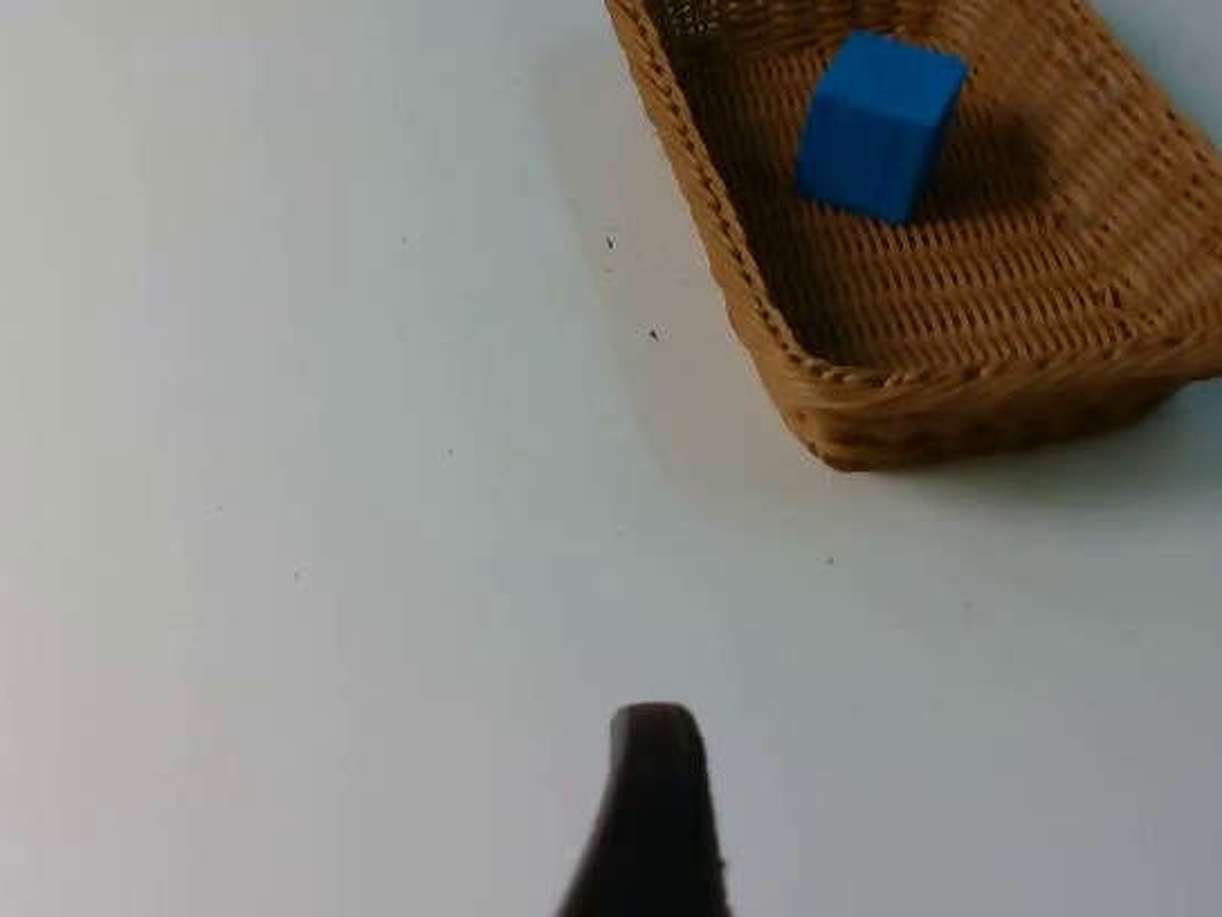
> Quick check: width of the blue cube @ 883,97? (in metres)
About 0.052 m
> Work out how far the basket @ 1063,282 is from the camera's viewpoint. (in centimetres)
About 55.0 cm
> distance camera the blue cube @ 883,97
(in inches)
About 21.3 in
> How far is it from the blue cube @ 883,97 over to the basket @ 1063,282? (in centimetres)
About 10.3 cm
